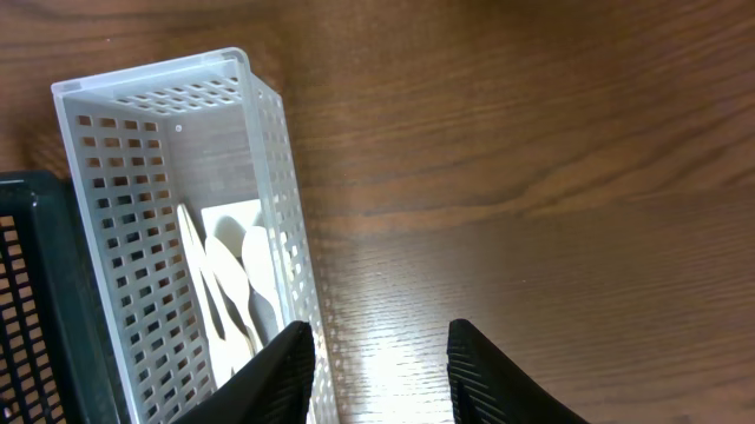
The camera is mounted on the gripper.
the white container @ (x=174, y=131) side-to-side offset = Left by 166 mm
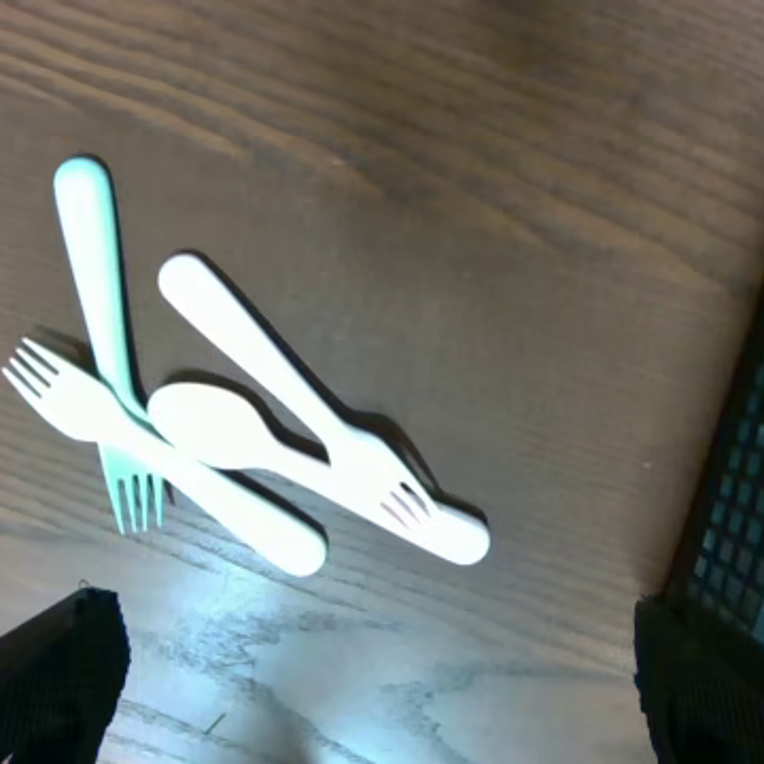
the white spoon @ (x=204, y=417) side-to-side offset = Left by 71 mm
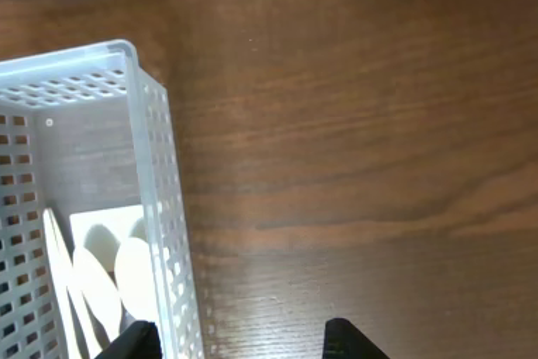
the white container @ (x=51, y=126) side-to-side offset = Left by 134 mm
